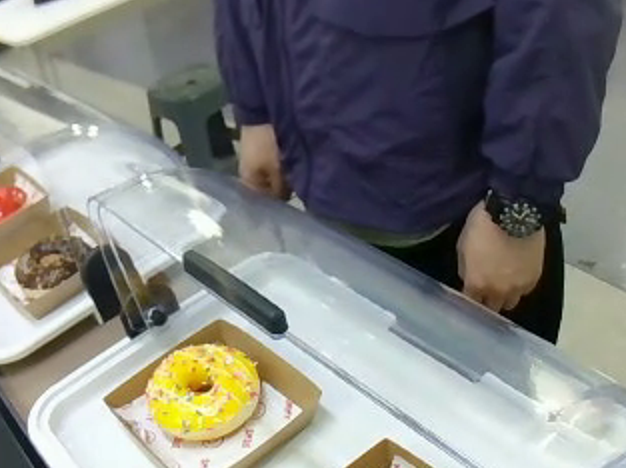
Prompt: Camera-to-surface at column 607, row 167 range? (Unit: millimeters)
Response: 2353 mm.

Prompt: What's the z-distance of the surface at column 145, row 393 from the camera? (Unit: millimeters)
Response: 607 mm.

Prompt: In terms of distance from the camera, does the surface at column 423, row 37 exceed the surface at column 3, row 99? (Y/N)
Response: N.

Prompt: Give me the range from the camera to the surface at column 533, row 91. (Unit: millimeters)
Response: 574 mm.

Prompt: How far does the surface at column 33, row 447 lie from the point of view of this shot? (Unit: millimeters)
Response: 592 mm.

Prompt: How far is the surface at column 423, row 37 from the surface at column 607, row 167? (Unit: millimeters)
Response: 1965 mm.

